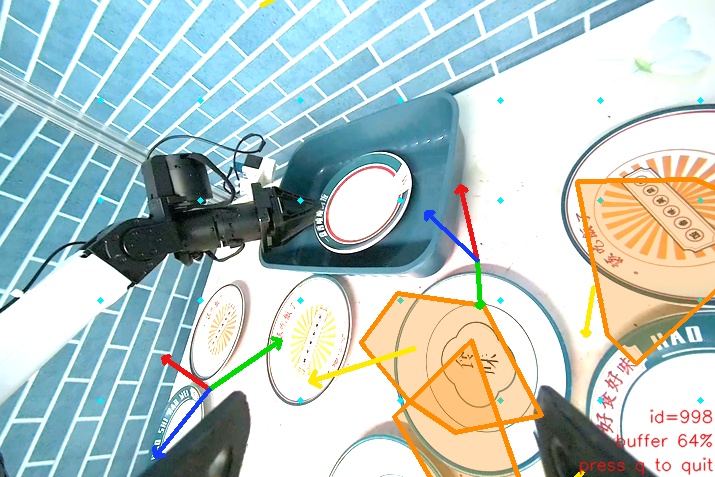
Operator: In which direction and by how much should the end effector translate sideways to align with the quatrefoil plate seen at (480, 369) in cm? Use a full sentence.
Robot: The side-to-side move that centers the gripper on the quatrefoil plate seen at (480, 369) is 10.4 cm to the right.
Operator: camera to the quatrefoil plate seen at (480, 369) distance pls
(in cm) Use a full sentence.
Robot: Judging by eye, the quatrefoil plate seen at (480, 369) is 31.0 cm from the camera.
